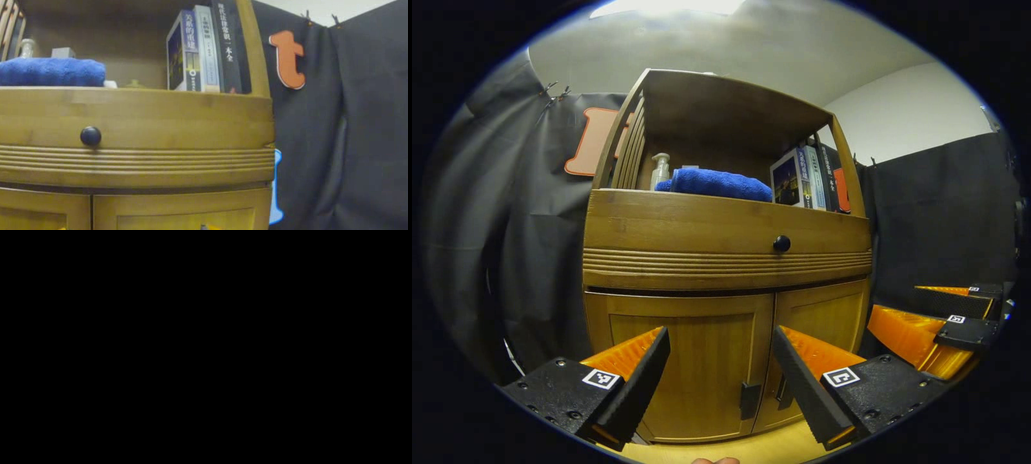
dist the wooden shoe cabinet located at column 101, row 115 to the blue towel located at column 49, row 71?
About 0.129 meters apart.
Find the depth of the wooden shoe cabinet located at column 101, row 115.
About 0.321 meters from the camera.
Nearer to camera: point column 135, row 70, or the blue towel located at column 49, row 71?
That would be the blue towel located at column 49, row 71.
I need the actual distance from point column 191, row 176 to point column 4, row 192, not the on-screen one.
Close to 0.267 meters.
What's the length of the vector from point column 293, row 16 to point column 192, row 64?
Approximately 1.171 meters.
